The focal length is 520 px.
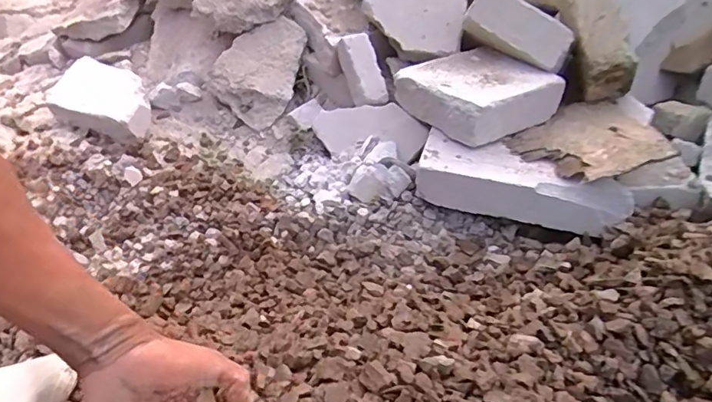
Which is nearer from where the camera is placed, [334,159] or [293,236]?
[293,236]

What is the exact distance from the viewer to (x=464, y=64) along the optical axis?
955 mm

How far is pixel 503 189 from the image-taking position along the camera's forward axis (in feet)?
2.671

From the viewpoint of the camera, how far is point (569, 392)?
0.492m

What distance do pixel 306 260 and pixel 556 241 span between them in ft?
1.328

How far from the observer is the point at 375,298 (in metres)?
0.741

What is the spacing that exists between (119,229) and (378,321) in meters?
0.507

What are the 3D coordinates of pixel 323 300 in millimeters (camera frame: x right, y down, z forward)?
(-45, 139, 727)

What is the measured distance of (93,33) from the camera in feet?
3.867

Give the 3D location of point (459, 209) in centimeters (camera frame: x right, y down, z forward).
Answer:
(17.0, 1.3, 85.7)

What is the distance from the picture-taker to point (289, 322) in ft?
2.195

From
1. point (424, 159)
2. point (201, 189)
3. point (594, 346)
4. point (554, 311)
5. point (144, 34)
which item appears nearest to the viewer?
point (594, 346)

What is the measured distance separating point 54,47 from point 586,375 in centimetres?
132.4

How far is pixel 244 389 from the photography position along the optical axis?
0.415 metres

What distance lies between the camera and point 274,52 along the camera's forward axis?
1.055 m

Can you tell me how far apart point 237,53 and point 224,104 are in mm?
107

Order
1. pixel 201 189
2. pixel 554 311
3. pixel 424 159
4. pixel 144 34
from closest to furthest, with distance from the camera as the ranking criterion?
pixel 554 311 → pixel 424 159 → pixel 201 189 → pixel 144 34

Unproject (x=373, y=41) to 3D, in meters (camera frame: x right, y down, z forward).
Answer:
(0.035, -0.315, 1.030)

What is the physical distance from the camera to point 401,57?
1035mm

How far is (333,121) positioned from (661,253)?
58.7 centimetres

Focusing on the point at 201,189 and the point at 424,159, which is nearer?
the point at 424,159

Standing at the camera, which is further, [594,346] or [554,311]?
[554,311]

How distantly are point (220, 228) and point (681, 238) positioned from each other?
696 millimetres
